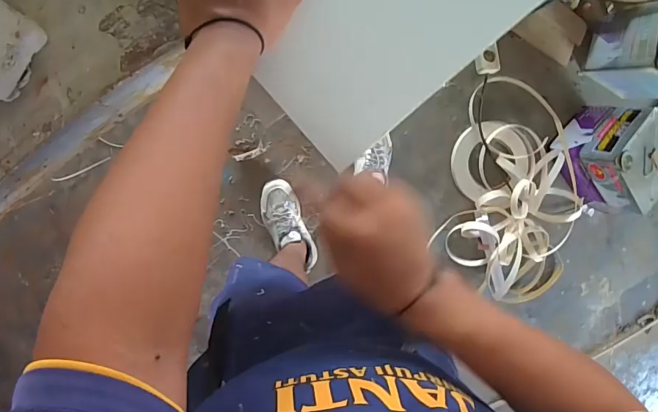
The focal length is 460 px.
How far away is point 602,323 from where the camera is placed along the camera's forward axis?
5.090 ft

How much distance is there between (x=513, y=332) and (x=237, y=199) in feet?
3.335

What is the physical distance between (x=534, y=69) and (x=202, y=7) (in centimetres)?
130.4

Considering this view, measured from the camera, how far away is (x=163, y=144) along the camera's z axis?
232 millimetres

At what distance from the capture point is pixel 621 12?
1.186m

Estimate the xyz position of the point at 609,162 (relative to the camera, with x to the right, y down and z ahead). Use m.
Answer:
(0.766, -0.120, 1.069)

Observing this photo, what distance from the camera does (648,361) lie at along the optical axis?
1.671 metres

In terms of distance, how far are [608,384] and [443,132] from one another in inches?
43.04

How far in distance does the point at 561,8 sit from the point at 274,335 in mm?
1376

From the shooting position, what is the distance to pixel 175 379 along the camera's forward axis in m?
0.196

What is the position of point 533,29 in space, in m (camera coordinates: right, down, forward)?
(0.650, -0.572, 1.273)

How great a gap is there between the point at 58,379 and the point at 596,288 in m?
1.794

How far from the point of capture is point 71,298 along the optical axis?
16.4 cm

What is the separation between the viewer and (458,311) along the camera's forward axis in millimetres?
343

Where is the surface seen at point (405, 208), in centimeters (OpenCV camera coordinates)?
(6.0, 0.2, 35.5)

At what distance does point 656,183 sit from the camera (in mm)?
1054

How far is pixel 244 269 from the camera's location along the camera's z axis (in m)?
0.775
